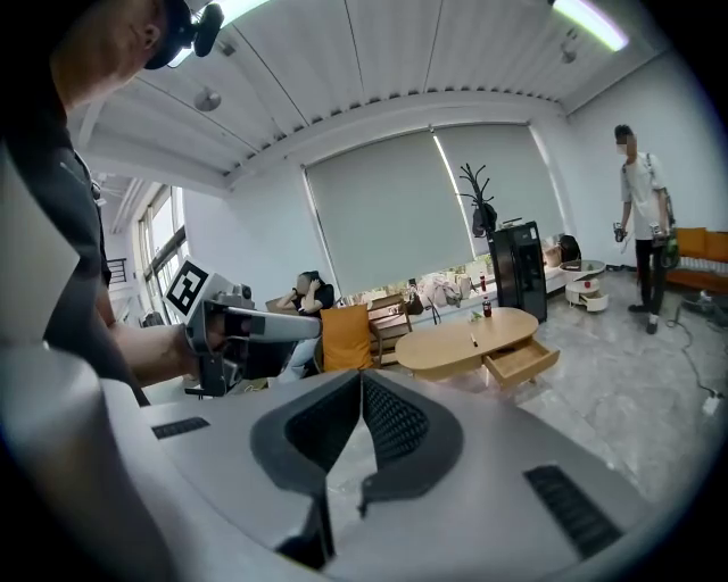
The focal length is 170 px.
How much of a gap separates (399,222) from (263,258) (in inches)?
69.55

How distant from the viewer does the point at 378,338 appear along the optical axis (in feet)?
3.967

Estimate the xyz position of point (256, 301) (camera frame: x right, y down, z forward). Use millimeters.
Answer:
(-1478, 178, 2125)

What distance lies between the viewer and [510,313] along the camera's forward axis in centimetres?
106.5

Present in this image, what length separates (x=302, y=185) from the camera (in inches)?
72.63

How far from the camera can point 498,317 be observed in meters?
1.077

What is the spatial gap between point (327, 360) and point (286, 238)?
150.8cm

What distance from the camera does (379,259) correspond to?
2.050 meters

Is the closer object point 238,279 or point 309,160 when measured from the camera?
point 309,160

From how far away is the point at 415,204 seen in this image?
1876mm

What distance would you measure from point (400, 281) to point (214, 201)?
301.9 centimetres

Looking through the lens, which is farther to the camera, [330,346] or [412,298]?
[412,298]

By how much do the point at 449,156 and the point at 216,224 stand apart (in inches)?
132.80

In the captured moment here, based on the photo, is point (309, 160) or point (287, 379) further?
point (309, 160)

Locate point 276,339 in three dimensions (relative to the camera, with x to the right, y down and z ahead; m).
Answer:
(-0.094, 0.054, 0.169)

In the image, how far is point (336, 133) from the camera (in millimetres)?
1640

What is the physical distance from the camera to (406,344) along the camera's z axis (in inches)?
46.47
